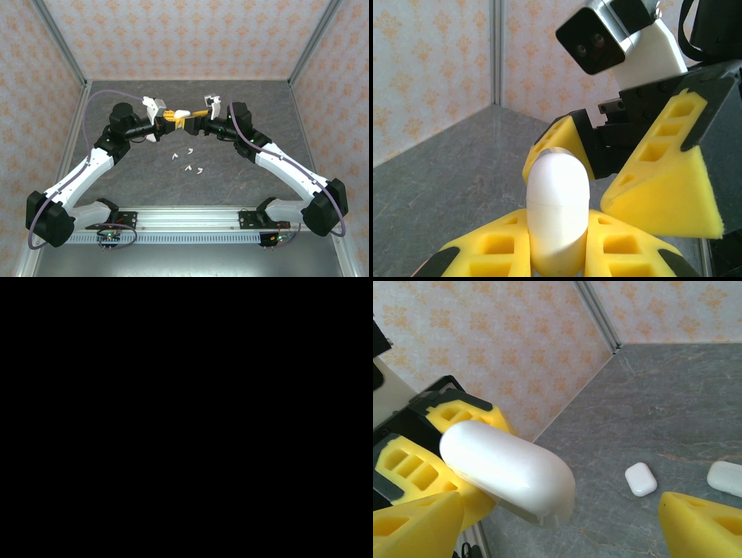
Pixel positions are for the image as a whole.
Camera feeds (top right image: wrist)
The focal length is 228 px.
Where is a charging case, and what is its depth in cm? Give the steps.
Location: (557, 202)
Opposite edges: (526, 211), (589, 211)
Size in the image = 589 - 526 = 63 px
Real size ≈ 2.0 cm
Depth = focal length * real size / size in the image = 228 * 2.0 / 63 = 7.2 cm
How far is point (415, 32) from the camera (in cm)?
53.2
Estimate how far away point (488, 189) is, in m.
0.51
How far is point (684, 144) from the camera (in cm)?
7.7
